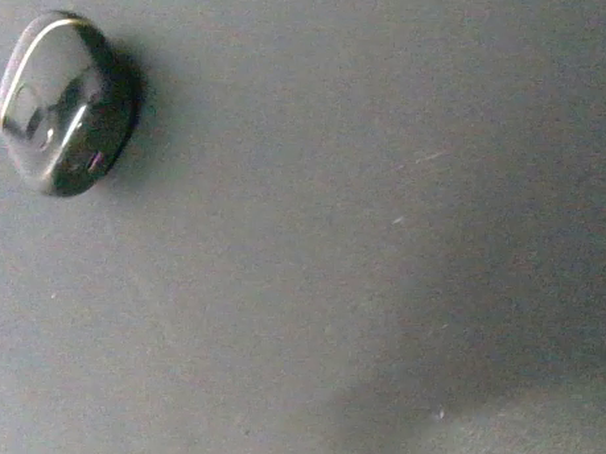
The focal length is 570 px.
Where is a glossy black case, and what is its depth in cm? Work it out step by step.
Pixel: (69, 87)
Opposite edges: (26, 183), (101, 33)
Size in the image = sqrt((101 - 26)^2 + (183 - 33)^2) = 168 px
Real size ≈ 5.3 cm
Depth = focal length * real size / size in the image = 570 * 5.3 / 168 = 18.0 cm
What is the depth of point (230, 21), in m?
0.153
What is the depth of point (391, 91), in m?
0.128
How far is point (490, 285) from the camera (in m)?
0.120
